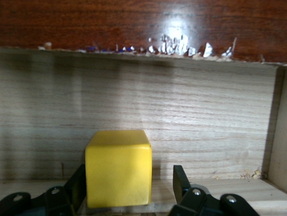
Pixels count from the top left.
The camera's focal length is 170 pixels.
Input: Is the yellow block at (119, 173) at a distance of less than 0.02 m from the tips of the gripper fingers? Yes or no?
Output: no
